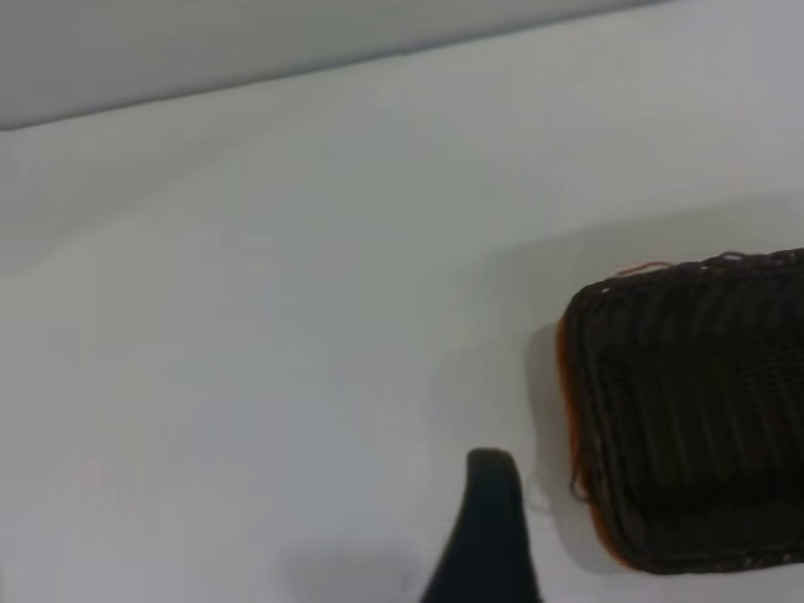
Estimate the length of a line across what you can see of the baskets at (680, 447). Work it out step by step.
Actual size ~ 20.3 cm
Opposite edges: (680, 264), (680, 573)
Apparent size = 573 - 264 = 309 px
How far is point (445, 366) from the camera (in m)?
0.64
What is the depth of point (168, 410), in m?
0.63
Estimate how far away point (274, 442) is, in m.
0.62
